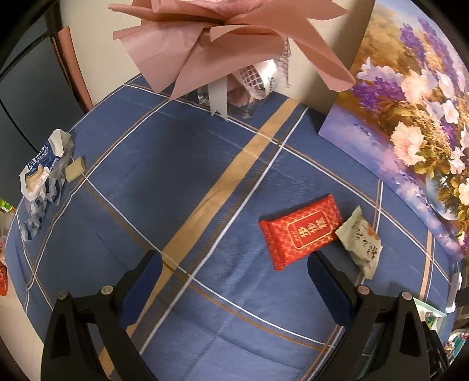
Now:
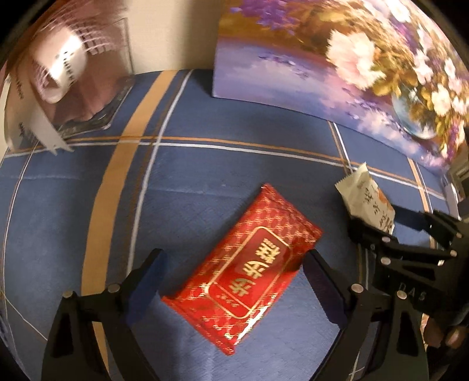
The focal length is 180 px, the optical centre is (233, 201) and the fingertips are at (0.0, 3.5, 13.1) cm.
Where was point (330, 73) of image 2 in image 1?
[389, 148]
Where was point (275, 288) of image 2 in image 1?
[318, 242]
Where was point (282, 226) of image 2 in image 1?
[331, 216]
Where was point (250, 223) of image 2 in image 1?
[317, 206]
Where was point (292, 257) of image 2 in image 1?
[330, 232]
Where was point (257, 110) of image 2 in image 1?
[339, 153]
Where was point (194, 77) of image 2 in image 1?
[309, 114]
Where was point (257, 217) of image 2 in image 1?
[322, 205]
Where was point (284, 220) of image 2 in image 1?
[333, 214]
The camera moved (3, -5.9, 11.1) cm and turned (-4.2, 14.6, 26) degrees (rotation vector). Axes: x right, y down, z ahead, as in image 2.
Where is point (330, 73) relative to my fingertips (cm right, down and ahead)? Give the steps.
Same point in image 1: (389, 148)
Lens distortion: too large to triangulate
Depth ≈ 13.9 cm
Right of the camera ≈ 10.6 cm
Down from the camera ≈ -14.1 cm
Offset = (right, down, depth) - fingertips = (10.6, -14.1, 13.9) - (0.0, 3.5, 13.1) = (10.6, -17.6, 0.8) cm
Between the fingers? no
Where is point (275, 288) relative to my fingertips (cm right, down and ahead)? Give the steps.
Same point in image 1: (318, 242)
Lens distortion: too large to triangulate
Depth ≈ 10.5 cm
Right of the camera ≈ 2.7 cm
Down from the camera ≈ 5.7 cm
Offset = (right, down, depth) - fingertips = (2.7, 5.7, 10.5) - (0.0, 3.5, 13.1) = (2.7, 2.2, -2.6) cm
Between the fingers? maybe
